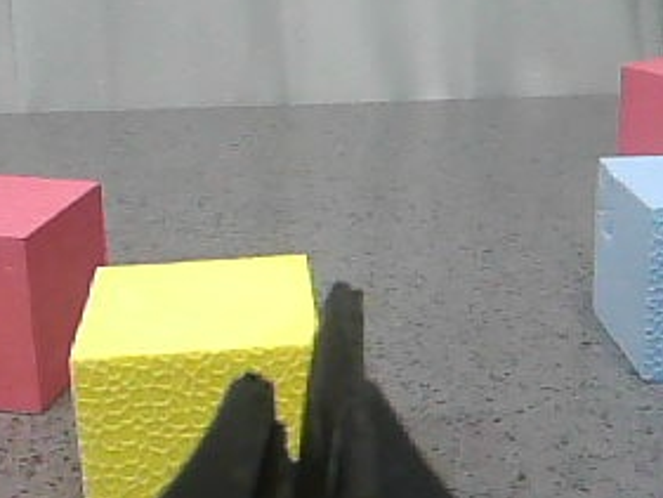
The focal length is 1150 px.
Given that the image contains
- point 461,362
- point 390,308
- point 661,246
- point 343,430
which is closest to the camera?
point 343,430

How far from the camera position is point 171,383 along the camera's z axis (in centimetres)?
27.5

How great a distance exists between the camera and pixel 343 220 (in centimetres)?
55.3

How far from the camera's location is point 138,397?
0.28 m

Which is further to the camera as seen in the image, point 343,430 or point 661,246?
point 661,246

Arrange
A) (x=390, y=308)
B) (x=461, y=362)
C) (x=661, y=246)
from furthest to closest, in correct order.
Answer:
(x=390, y=308), (x=461, y=362), (x=661, y=246)

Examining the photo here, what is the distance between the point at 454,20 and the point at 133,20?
21.7cm

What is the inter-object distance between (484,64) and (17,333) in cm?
49.2

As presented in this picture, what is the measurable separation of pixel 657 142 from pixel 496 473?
0.28 meters

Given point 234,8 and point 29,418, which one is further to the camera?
point 234,8

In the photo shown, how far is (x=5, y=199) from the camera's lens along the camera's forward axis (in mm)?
388

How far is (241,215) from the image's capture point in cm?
56.6

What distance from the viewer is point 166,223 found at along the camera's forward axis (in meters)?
0.56

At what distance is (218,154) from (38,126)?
0.15 metres

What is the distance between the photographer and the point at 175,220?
56.2 cm

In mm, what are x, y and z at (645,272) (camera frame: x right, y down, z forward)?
(101, 7, 377)

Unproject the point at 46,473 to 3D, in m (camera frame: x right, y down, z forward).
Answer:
(-0.083, 0.065, 0.340)

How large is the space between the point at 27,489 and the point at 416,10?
1.696 feet

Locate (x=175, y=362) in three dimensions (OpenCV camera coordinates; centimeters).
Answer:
(-3.7, 2.7, 27.4)

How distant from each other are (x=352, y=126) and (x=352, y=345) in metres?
0.61

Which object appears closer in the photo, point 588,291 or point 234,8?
point 588,291

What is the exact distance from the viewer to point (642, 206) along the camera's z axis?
37.4 cm

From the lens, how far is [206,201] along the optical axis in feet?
1.93
